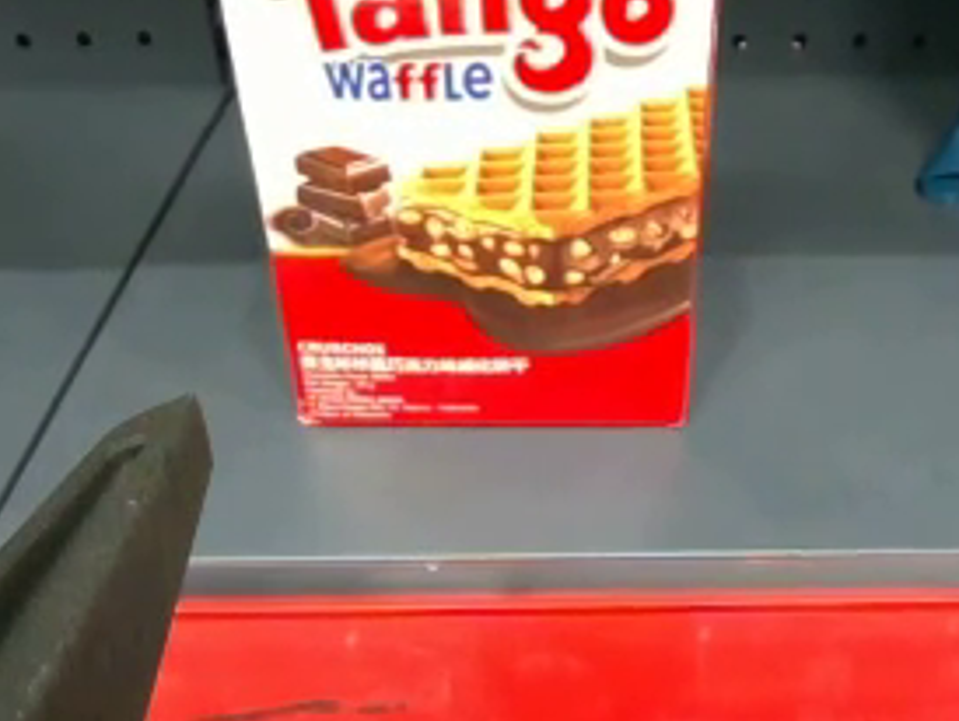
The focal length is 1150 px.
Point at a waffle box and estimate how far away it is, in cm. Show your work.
Pixel: (474, 131)
Endpoints: (246, 136), (708, 136)
Size in pixels = 708 - 246 = 462 px
True size ≈ 10.6 cm
Depth = focal length · true size / size in pixels = 1150 · 10.6 / 462 = 26.4 cm
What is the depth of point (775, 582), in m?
0.27
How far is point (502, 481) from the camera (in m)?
0.29
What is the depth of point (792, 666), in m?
0.26
